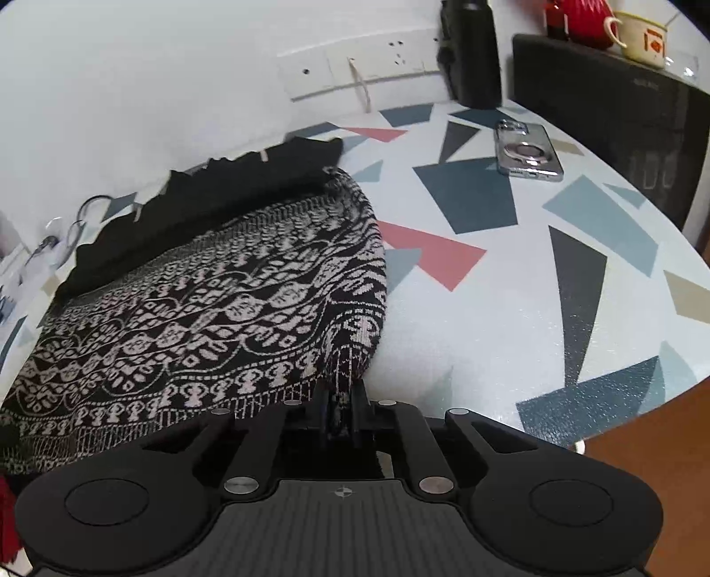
Question: Where along the depth axis is the point at [258, 41], counting from the camera? I need it in m.
Answer: 0.420 m.

Question: Where along the depth axis is the point at [125, 108], counting from the camera? I need it in m.
Answer: 0.466 m.

Question: Where along the depth axis is the point at [298, 97], counting from the camera? I need it in m.
Answer: 0.508 m.

Question: Where along the depth axis is the point at [593, 437], counting from the camera? I need it in m.
Answer: 0.130 m.

